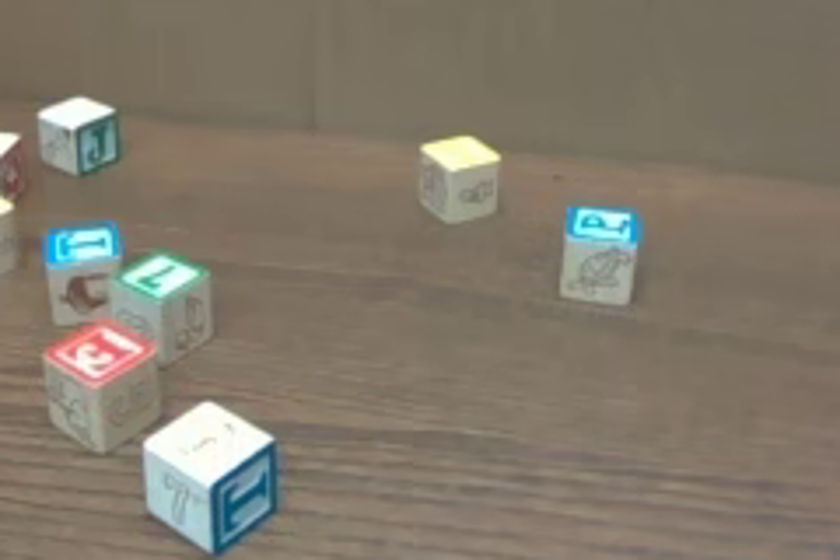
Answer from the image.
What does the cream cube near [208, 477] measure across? 4.6 centimetres
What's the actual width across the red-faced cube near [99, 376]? 4.0 centimetres
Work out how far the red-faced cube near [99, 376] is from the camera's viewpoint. 39.0 centimetres
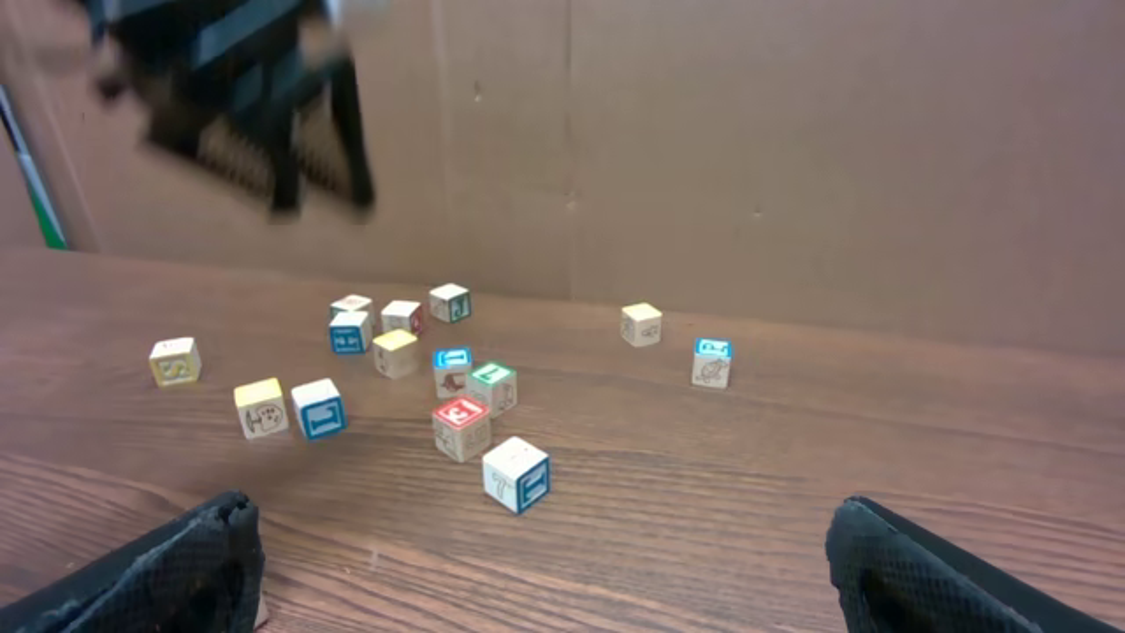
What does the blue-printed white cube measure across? 4.4 centimetres
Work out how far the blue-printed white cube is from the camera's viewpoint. 34.3 centimetres
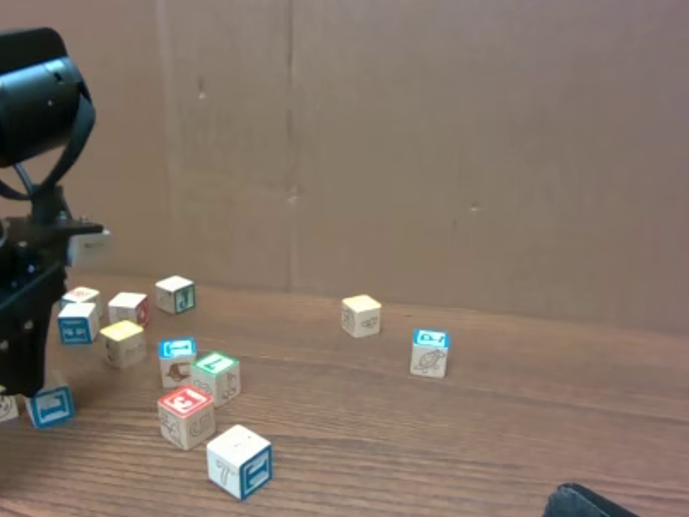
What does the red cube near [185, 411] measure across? 4.1 centimetres
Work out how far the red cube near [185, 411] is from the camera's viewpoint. 39.1 centimetres
